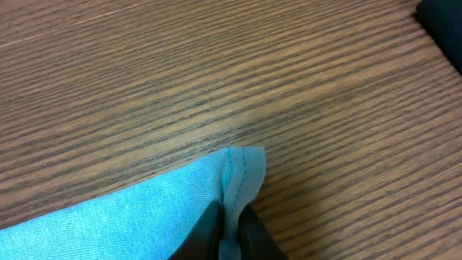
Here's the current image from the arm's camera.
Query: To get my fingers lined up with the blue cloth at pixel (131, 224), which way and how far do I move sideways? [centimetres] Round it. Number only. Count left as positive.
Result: +4
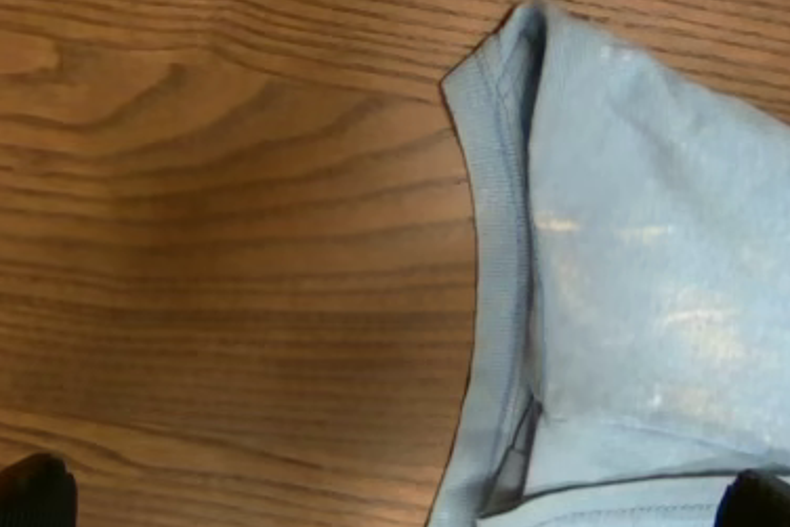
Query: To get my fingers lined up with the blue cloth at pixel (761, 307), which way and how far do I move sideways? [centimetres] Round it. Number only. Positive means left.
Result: -12
